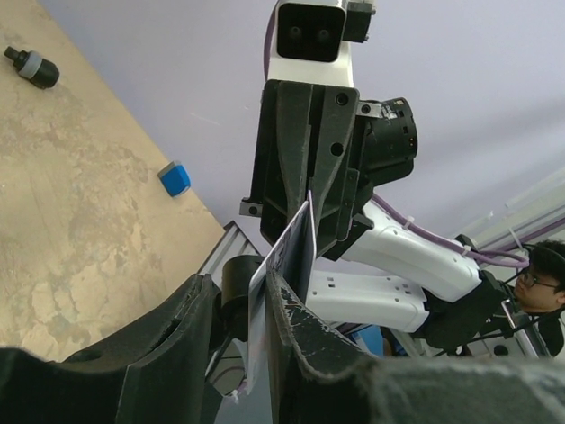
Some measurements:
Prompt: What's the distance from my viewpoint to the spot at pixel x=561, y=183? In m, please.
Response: ~0.676 metres

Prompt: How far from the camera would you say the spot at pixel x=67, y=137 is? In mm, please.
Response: ~530 millimetres

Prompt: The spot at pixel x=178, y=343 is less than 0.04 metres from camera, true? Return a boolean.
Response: false

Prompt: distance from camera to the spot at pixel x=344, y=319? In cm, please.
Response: ~48.0 centimetres

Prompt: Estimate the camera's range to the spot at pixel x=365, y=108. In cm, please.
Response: ~26.5 centimetres

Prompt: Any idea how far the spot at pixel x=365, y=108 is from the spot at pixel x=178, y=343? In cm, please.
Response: ~22.3 centimetres

